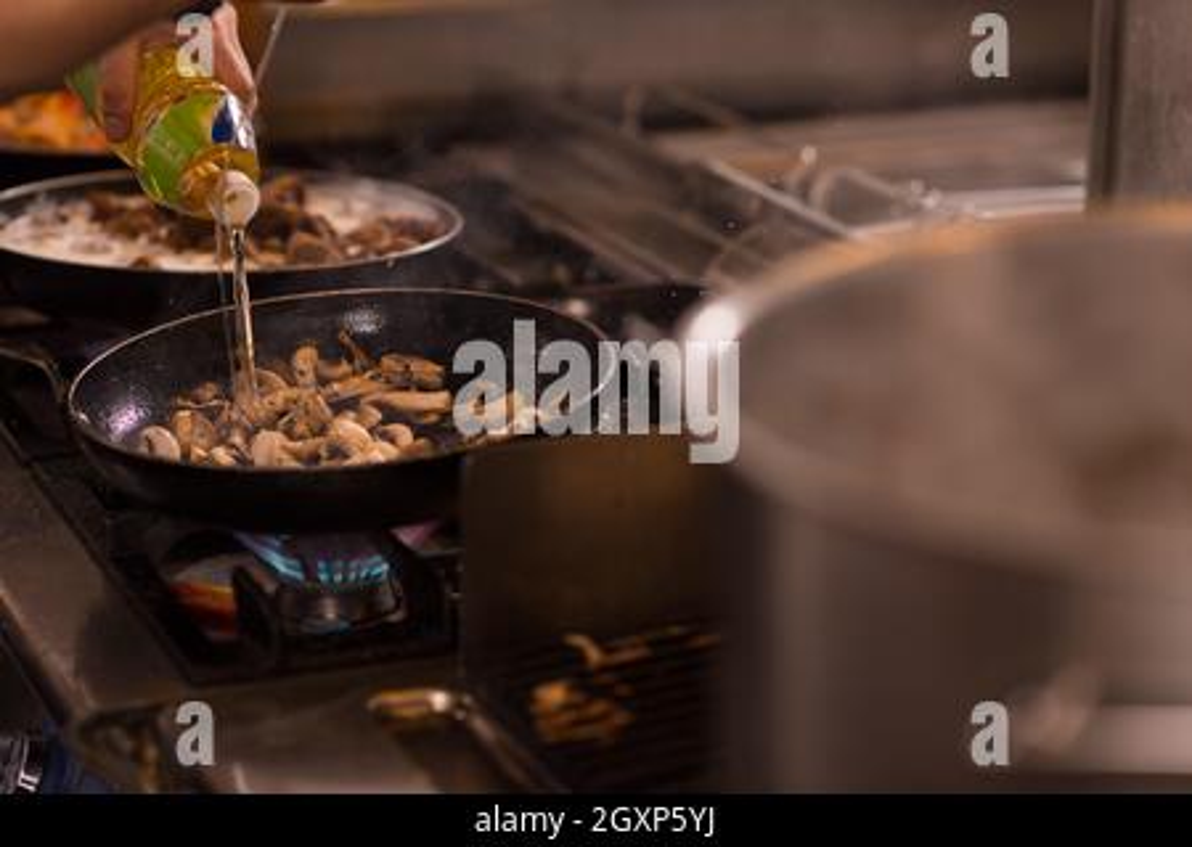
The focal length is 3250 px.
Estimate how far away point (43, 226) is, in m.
1.99
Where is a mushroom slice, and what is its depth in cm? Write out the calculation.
Position in the image: (414, 403)
Edges: (369, 401), (448, 403)
Span in pixels = √((448 − 369)² + (403 − 401)²) = 79 px
Actual span ≈ 4.1 cm
Depth = focal length × actual span ÷ span in pixels = 3250 × 4.1 ÷ 79 = 168.7 cm
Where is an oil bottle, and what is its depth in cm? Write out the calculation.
Position in the image: (186, 138)
Edges: (94, 64), (252, 213)
Span in pixels = √((252 − 94)² + (213 − 64)²) = 217 px
Actual span ≈ 11.5 cm
Depth = focal length × actual span ÷ span in pixels = 3250 × 11.5 ÷ 217 = 172.2 cm
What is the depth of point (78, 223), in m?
2.01
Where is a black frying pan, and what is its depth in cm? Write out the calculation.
Position in the image: (279, 332)
Edges: (83, 448), (602, 337)
Span in pixels = √((602 − 83)² + (448 − 337)²) = 531 px
Actual span ≈ 26.3 cm
Depth = focal length × actual span ÷ span in pixels = 3250 × 26.3 ÷ 531 = 161.0 cm
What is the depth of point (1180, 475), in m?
1.26
